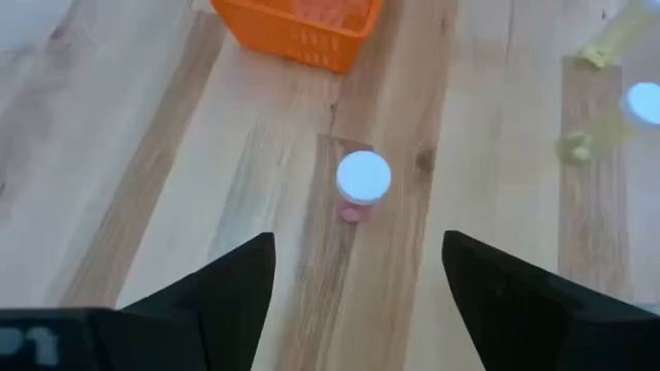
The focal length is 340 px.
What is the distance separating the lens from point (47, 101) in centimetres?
24.0

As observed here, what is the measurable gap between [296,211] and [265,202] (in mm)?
22

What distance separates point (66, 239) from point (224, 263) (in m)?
0.193

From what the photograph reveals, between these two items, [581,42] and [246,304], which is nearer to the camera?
[246,304]

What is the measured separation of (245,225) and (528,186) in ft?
0.636

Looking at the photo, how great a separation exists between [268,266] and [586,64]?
302 millimetres

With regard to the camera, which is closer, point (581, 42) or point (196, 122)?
point (196, 122)

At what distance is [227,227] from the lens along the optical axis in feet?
0.708

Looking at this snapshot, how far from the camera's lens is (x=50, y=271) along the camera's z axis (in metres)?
0.204

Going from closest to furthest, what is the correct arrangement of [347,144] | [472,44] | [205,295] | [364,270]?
[205,295], [364,270], [347,144], [472,44]

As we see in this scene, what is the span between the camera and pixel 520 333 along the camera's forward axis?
0.225 feet

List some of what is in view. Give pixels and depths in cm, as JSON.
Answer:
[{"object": "basket", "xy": [299, 25], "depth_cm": 21.3}]

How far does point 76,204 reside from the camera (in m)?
0.217

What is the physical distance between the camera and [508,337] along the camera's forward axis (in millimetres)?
73

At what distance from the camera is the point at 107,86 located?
0.245 m

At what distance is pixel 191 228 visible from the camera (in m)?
0.215

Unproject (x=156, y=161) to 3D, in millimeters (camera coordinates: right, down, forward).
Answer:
(-121, -19, 228)

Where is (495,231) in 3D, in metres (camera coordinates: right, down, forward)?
(0.108, 0.028, 0.219)
